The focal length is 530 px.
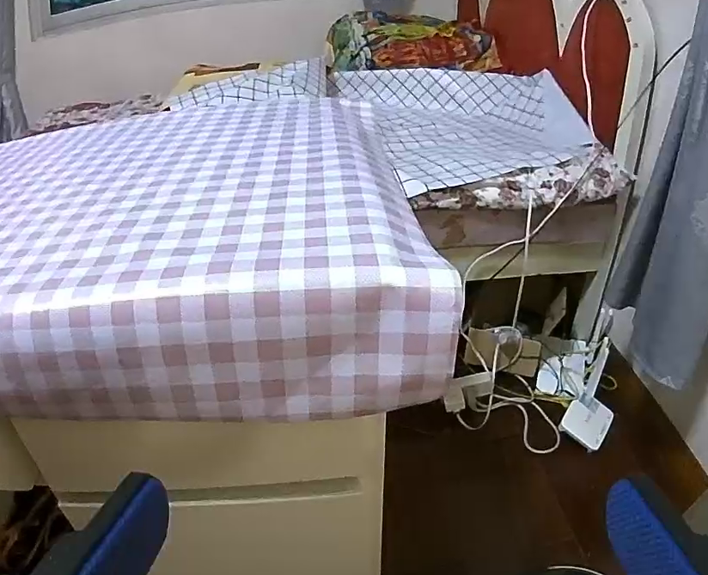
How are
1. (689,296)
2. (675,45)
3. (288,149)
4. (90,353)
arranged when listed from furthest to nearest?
(675,45) > (689,296) > (288,149) > (90,353)

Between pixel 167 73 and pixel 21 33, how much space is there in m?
0.860

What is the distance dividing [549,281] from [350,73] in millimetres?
1014

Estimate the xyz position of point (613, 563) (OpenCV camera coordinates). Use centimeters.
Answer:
(51.7, 55.0, 85.8)

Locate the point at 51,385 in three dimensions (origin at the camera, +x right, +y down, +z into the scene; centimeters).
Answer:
(-19.9, 6.1, 30.0)

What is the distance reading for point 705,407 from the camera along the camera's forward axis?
93.8cm

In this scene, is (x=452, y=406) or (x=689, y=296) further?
(x=452, y=406)

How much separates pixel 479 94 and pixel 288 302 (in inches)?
59.99

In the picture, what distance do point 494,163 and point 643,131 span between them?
38.2 centimetres

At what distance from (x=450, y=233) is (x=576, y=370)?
0.516 m

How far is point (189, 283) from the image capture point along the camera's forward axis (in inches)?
11.77

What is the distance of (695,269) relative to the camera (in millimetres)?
753

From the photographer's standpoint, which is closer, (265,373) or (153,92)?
(265,373)

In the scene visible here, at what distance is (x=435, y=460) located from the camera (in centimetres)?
111.9

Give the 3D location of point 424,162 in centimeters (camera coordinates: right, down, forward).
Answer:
(16.0, -28.7, 117.9)

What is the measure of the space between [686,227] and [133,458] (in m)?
0.864

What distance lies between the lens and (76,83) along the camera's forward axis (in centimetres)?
225.9

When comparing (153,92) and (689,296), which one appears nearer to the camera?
(689,296)

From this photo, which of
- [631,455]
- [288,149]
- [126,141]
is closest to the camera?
[288,149]

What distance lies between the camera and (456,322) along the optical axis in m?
0.310

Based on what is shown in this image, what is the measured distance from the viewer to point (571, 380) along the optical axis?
49.62 inches

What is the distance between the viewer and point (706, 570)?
0.066 m

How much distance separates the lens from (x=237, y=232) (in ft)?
1.173
